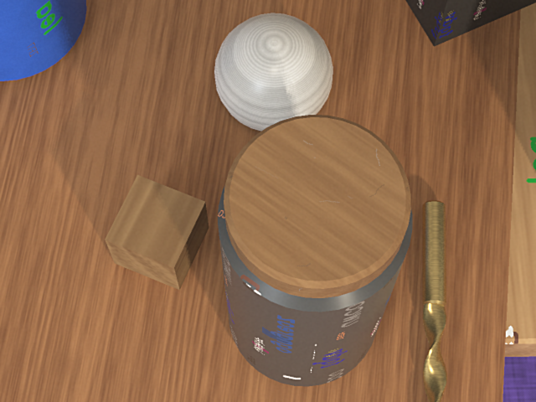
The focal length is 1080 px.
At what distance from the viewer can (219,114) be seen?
1.781 ft

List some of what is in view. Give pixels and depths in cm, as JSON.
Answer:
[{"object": "jar", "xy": [311, 245], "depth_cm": 36.0}, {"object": "ball", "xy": [273, 70], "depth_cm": 49.1}]

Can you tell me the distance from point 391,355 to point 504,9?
0.190 metres

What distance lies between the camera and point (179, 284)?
0.503 metres

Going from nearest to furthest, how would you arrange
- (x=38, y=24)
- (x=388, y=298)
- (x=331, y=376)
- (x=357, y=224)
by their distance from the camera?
(x=357, y=224)
(x=388, y=298)
(x=331, y=376)
(x=38, y=24)

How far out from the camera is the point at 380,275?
1.227 feet

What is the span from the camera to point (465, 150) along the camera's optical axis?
0.536 m

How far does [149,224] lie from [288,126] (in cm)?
12.9

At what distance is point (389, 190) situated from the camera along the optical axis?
1.206ft

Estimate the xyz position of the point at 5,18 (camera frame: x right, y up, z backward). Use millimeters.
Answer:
(-119, 83, -492)

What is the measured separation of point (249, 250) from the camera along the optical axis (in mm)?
359

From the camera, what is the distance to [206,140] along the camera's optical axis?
1.763 feet

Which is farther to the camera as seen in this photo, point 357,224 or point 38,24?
point 38,24

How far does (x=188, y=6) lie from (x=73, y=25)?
6.3 centimetres

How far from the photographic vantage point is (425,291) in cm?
50.0

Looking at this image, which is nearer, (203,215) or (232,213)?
(232,213)

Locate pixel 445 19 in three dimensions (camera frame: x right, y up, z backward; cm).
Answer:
(8.7, 8.9, -53.4)

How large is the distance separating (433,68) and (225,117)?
109 millimetres
